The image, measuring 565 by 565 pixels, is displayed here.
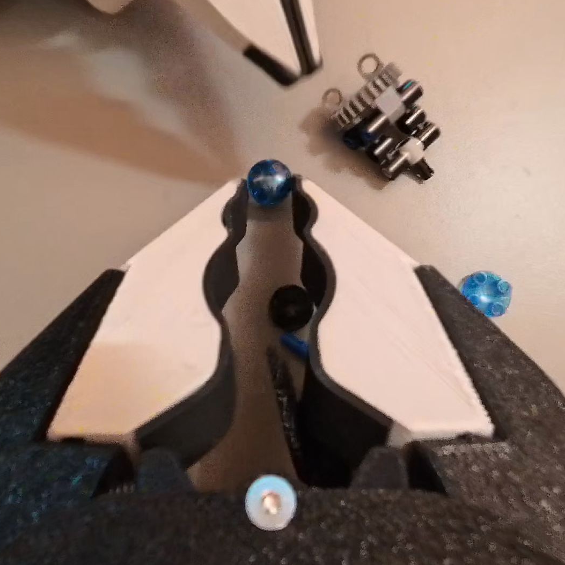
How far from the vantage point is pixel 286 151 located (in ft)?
0.526

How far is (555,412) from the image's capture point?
6.9 centimetres

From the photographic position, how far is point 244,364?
15.8 centimetres

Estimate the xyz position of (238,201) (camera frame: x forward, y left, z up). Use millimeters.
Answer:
(119, 13, 24)

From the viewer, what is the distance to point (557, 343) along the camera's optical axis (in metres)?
0.150

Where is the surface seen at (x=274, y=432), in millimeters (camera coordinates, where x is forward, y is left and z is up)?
(156, 3, -49)

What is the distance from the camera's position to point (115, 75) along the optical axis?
0.167 m

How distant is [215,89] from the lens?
0.164 meters

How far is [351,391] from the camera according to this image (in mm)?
72

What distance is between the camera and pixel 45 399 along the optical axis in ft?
0.229

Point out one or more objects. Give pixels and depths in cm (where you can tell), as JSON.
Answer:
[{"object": "clear blue round stud", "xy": [268, 181]}, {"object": "small gear assembly", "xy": [382, 122], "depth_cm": 13.6}]

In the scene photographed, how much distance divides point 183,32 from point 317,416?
161mm

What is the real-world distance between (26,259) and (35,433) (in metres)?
0.122
